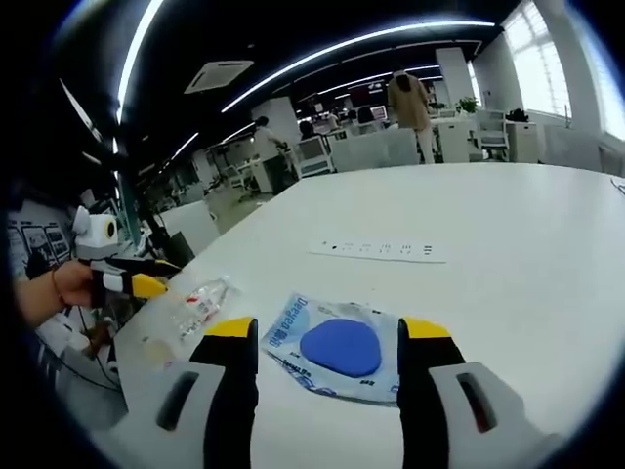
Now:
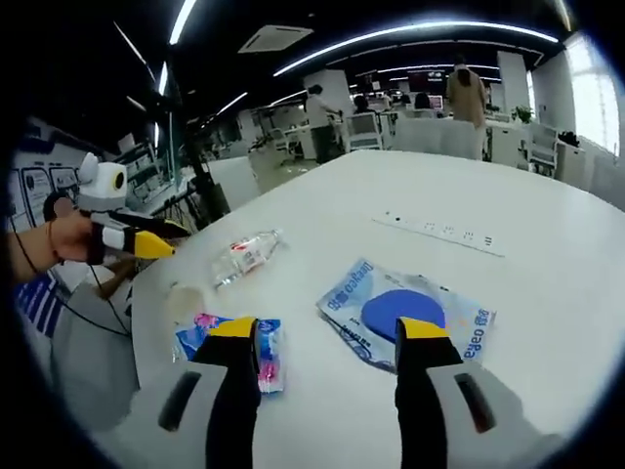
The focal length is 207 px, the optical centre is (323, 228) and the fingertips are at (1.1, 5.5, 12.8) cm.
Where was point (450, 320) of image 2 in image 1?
[383, 343]
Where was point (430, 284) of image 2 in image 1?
[362, 310]
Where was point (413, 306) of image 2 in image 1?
[347, 333]
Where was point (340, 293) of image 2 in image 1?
[277, 331]
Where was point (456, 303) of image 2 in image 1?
[388, 324]
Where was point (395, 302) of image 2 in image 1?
[330, 331]
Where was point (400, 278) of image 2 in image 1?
[333, 308]
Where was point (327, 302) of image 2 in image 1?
[269, 340]
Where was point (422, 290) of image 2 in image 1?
[354, 317]
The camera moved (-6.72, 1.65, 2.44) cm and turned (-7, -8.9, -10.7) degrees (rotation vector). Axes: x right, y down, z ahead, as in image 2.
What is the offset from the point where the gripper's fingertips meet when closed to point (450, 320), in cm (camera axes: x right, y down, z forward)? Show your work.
Match in image 1: (383, 343)
Lens distortion: too large to triangulate
Estimated depth ≈ 18.9 cm
Right of the camera ≈ 14.8 cm
Down from the camera ≈ 10.8 cm
Offset = (right, down, depth) - fingertips = (14.8, 10.8, 18.9) - (1.1, 5.5, 12.8) = (13.7, 5.3, 6.1) cm
Between the fingers? no
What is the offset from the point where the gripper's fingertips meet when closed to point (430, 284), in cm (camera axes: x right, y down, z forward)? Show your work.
Match in image 1: (362, 310)
Lens distortion: too large to triangulate
Estimated depth ≈ 24.2 cm
Right of the camera ≈ 14.2 cm
Down from the camera ≈ 7.6 cm
Offset = (right, down, depth) - fingertips = (14.2, 7.6, 24.2) - (1.1, 5.5, 12.8) = (13.1, 2.1, 11.4) cm
Between the fingers? no
